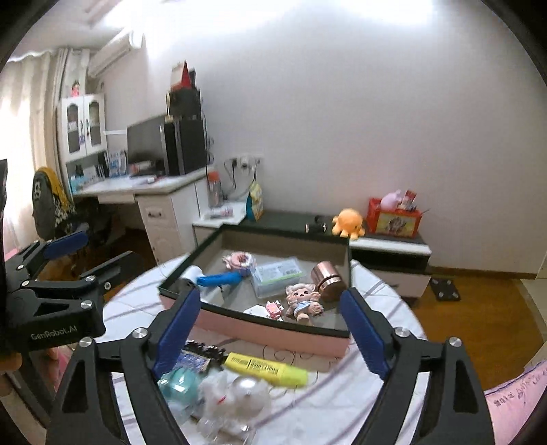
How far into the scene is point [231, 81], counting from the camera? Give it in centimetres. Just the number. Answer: 114.9
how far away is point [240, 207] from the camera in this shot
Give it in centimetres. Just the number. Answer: 143.6
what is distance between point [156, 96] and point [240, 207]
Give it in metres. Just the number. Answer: 1.248
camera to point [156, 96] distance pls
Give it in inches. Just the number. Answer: 51.7
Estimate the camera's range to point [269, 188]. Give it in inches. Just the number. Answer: 56.8
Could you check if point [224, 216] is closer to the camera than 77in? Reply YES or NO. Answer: YES
